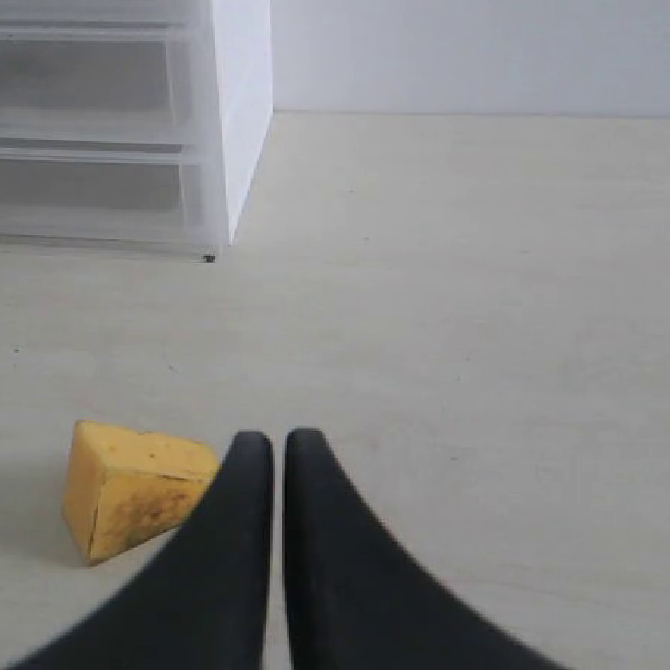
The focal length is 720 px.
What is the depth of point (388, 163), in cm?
58.6
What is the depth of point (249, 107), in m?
0.534
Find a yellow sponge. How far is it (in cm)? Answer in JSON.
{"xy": [132, 485], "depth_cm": 28.5}
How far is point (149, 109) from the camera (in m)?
0.428
